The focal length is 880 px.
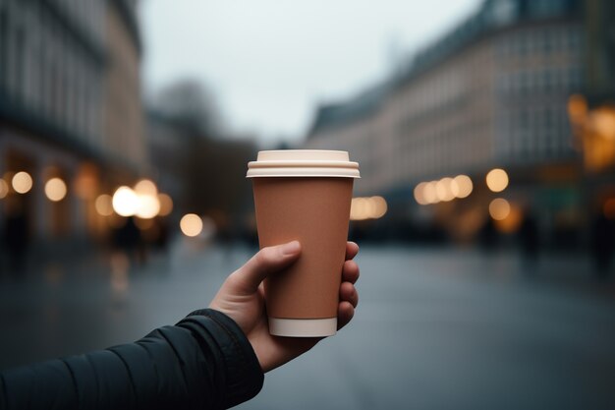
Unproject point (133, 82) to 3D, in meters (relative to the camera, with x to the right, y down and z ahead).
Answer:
(-12.18, -8.58, 61.56)

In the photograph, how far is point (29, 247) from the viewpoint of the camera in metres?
29.8

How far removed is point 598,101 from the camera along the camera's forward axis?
34.3 meters

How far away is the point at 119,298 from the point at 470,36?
195ft

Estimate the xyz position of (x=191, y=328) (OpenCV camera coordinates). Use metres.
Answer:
(-0.28, 0.30, 2.13)

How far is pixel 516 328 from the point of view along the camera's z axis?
36.3ft

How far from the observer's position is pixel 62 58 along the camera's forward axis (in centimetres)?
3672

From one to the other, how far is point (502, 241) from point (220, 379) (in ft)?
190

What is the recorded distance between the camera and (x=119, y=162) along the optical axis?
166 ft

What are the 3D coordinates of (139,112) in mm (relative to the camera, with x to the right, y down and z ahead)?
(-12405, -6839, 65250)

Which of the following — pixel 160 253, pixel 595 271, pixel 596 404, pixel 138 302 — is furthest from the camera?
pixel 160 253

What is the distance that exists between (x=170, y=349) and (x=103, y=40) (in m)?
46.8

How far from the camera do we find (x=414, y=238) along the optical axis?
54.9m

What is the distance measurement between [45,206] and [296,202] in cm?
3160

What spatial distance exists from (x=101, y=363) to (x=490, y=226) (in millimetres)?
36364

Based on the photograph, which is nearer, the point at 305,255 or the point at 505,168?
the point at 305,255

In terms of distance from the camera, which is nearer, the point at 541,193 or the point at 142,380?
the point at 142,380

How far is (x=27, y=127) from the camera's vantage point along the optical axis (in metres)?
28.4

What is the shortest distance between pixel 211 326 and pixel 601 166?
34447 mm

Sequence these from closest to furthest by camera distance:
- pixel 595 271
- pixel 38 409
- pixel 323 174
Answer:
pixel 38 409 < pixel 323 174 < pixel 595 271

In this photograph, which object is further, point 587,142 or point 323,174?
point 587,142

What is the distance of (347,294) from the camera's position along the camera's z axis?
2330mm

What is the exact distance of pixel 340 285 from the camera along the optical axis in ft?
7.65
